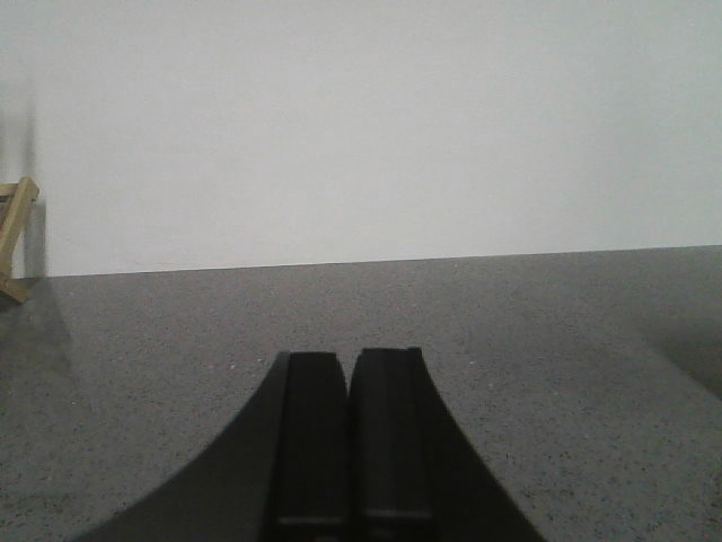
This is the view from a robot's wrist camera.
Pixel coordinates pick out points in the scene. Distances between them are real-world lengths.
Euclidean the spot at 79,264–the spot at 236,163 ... 9.2 inches
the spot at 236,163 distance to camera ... 26.2 inches
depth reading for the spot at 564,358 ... 17.1 inches
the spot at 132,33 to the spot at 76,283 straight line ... 11.5 inches
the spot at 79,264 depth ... 27.3 inches
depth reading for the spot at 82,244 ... 27.0 inches
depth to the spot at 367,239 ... 27.4 inches
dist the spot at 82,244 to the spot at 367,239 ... 13.7 inches
